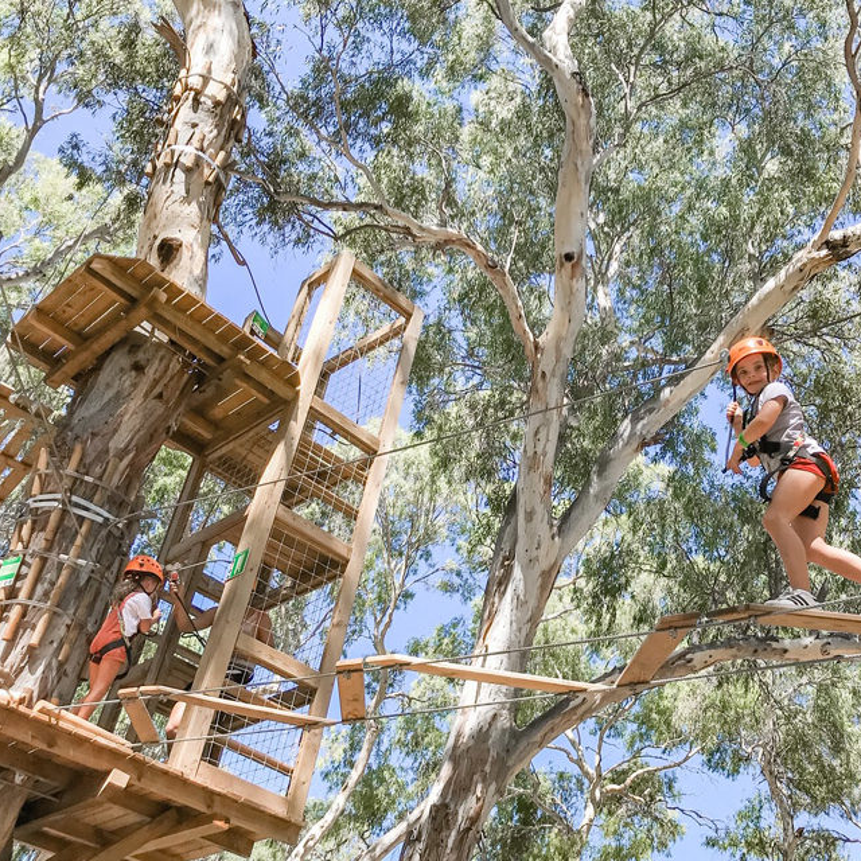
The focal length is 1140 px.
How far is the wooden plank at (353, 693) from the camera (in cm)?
501.6
